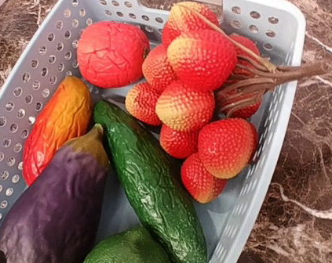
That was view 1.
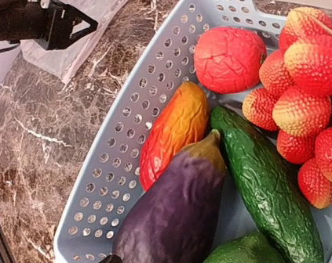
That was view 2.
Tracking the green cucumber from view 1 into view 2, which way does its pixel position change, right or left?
Right.
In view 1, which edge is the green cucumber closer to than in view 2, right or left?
Left.
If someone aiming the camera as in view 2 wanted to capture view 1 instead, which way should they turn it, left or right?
Right.
